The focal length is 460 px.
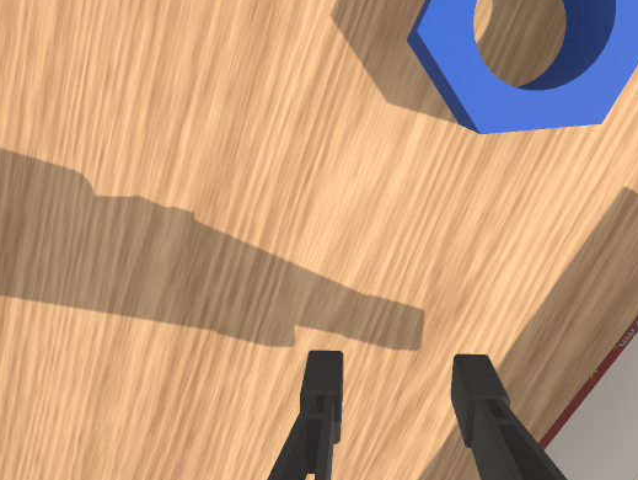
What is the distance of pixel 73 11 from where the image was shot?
104mm

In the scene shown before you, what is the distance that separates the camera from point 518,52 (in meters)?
0.097

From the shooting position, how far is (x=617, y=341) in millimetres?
118

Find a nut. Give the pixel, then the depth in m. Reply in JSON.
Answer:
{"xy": [595, 40], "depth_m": 0.082}

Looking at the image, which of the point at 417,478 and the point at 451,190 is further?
the point at 417,478

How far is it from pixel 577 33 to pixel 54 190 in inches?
4.91

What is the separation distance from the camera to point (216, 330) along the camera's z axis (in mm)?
127

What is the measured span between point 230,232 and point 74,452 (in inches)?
3.43

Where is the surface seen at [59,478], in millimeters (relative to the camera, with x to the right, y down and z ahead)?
(-79, 72, 149)

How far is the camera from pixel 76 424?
142mm

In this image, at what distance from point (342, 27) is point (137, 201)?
65mm

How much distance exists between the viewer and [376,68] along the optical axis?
0.332 feet

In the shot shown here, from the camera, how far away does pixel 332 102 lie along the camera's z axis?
0.105 meters

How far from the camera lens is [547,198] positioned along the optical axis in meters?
0.107

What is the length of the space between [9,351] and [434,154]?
0.127m

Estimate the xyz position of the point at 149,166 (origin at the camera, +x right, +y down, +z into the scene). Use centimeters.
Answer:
(-4.1, -1.8, 11.4)

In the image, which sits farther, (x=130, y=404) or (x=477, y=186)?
(x=130, y=404)
